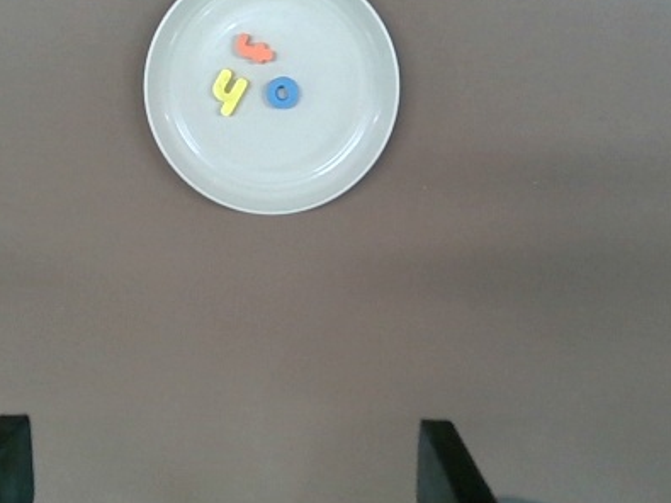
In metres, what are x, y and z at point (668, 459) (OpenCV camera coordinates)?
(0.315, 0.197, 0.674)

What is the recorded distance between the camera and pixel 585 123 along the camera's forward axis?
552mm

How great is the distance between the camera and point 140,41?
0.501 meters

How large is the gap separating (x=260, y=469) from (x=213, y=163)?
307 mm

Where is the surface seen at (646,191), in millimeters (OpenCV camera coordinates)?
(261, -52, 577)

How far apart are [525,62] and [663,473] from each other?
424 millimetres

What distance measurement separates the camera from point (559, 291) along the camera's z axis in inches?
23.77

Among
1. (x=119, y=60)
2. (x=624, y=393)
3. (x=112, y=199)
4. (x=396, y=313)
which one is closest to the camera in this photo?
(x=119, y=60)

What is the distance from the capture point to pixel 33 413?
61.2cm

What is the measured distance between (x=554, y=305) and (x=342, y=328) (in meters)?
0.189

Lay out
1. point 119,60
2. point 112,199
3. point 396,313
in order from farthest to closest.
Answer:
1. point 396,313
2. point 112,199
3. point 119,60

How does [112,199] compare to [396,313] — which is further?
[396,313]

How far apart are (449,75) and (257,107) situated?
15.7 cm

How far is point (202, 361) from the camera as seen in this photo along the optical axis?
1.983ft

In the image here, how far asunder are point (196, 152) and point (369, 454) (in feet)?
1.096

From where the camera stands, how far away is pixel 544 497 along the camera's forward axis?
2.233 feet

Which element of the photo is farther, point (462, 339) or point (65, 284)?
point (462, 339)

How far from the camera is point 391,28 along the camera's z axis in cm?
51.3

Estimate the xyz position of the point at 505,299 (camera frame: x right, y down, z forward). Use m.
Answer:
(0.148, 0.041, 0.603)

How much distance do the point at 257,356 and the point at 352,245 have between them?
0.136 m

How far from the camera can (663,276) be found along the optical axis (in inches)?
23.85

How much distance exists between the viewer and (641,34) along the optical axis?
0.530 m

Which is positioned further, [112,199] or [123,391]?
[123,391]
